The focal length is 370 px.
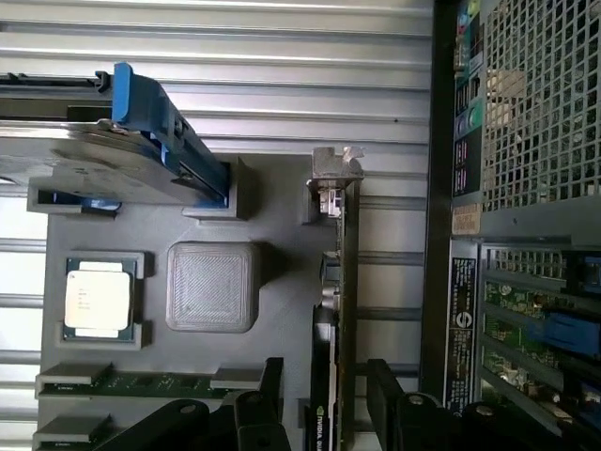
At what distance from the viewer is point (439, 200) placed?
9.61 inches

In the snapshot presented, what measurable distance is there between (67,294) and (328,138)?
203mm

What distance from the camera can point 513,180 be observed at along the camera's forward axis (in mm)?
173

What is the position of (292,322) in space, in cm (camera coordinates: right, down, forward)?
(-0.5, 6.3, 25.3)

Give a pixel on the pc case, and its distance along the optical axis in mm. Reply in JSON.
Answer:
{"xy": [526, 140], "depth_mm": 165}

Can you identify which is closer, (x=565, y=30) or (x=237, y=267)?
(x=237, y=267)

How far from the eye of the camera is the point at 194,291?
0.115 metres

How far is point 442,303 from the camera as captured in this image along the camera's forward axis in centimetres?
24.1

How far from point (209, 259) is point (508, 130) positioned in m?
0.157

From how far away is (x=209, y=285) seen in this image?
11.5 cm

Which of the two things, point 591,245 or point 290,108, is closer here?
point 591,245

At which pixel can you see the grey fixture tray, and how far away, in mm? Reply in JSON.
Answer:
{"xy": [271, 235], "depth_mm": 255}

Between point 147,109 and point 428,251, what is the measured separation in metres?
0.195

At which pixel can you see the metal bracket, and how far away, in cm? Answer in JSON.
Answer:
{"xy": [336, 174], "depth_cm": 13.5}

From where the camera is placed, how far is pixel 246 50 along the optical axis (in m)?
0.266

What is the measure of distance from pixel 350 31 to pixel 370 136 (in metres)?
0.078

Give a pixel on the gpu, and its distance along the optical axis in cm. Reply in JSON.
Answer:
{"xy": [340, 282], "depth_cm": 18.0}

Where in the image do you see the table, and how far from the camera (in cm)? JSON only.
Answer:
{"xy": [234, 57], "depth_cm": 26.6}

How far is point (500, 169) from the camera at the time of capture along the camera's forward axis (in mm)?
185

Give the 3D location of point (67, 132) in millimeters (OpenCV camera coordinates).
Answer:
(-69, -29, 108)

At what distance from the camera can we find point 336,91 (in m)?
0.264

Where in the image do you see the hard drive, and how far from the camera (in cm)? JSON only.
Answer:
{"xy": [114, 159], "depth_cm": 13.2}
